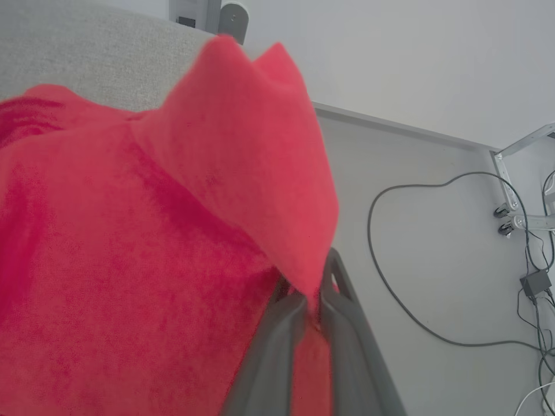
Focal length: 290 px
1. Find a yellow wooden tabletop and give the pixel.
Not in this picture
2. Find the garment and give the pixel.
<110, 231>
